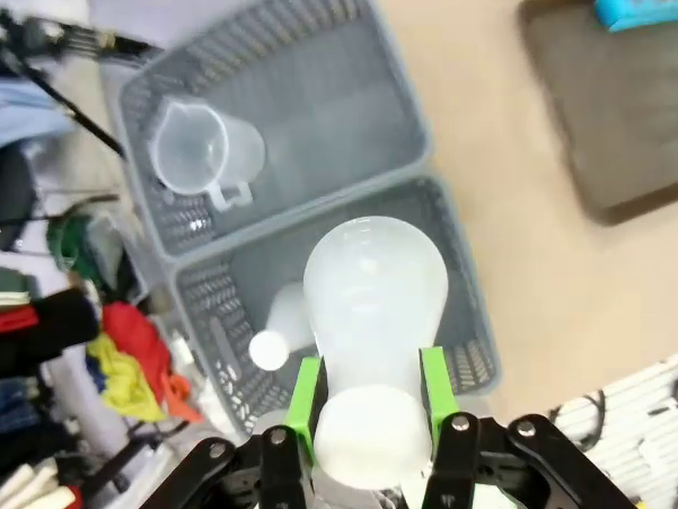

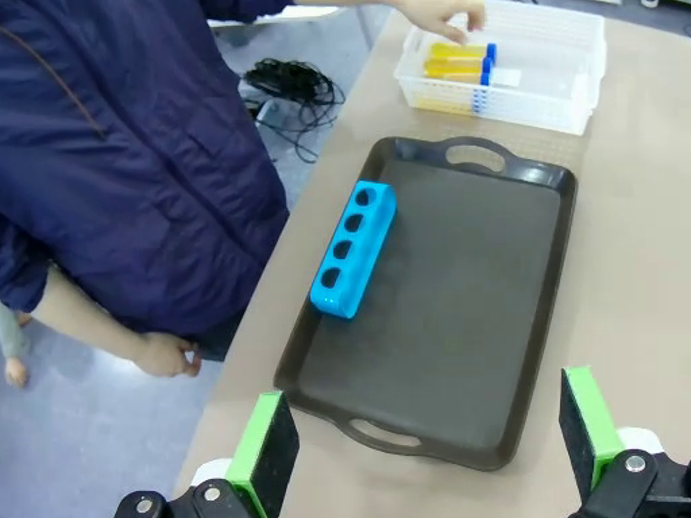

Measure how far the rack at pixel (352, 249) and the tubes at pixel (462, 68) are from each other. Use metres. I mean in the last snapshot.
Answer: 0.358 metres.
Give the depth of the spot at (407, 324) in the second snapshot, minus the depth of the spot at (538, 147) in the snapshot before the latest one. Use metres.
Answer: 0.140 metres.
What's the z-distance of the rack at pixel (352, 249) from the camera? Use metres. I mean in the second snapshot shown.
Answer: 0.576 metres.
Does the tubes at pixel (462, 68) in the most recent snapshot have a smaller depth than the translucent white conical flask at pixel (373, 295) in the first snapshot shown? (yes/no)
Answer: No.
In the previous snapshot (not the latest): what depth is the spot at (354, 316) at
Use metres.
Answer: 0.163 metres.
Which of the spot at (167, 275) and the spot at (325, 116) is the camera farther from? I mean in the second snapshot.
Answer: The spot at (325, 116).
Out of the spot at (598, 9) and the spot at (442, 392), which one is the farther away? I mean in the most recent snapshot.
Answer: The spot at (598, 9).
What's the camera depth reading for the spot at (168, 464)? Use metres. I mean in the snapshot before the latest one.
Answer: 1.658 metres.
